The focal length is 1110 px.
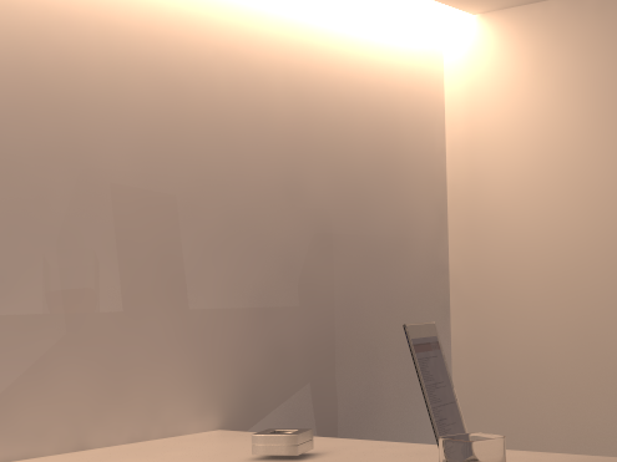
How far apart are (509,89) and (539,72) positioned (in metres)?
0.14

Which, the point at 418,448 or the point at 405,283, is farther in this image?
the point at 405,283

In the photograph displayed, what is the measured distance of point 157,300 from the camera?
10.7ft

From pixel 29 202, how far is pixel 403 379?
1.73 m

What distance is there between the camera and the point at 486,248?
4302 millimetres

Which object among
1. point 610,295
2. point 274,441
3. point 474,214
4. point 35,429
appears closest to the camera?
point 274,441

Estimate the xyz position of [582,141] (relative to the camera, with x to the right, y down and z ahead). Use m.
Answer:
(1.02, -0.33, 4.04)

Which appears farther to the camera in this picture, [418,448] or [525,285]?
[525,285]

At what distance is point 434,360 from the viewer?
7.72ft

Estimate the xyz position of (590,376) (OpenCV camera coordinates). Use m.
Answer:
(1.03, 0.54, 3.99)

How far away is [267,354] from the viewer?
359 cm

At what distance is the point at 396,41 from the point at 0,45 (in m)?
1.75

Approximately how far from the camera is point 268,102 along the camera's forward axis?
3.66 meters

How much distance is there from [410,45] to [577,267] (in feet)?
3.54

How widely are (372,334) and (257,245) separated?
666 mm

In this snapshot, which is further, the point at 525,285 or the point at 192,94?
the point at 525,285

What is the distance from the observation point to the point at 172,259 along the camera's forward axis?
10.8 feet

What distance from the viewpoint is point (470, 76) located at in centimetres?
438

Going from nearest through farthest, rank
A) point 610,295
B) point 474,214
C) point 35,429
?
point 35,429 < point 610,295 < point 474,214

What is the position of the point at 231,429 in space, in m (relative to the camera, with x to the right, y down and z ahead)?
(-0.24, 0.61, 3.45)

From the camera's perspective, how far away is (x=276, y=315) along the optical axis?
11.9 feet

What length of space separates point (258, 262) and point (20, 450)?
1.01 metres

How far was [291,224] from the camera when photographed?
3.71 metres
